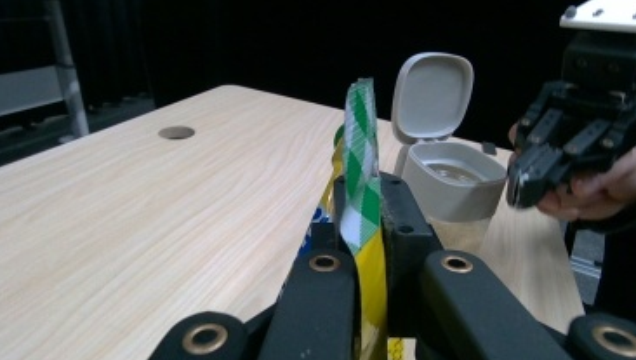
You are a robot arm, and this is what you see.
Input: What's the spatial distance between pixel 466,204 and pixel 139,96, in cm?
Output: roughly 271.2 cm
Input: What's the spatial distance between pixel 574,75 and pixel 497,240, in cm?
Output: roughly 20.6 cm
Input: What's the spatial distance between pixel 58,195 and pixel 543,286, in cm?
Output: roughly 48.7 cm
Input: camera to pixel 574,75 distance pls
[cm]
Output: roughly 24.8 cm
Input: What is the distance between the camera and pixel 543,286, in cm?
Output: roughly 34.4 cm
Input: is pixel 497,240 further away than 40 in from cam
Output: no
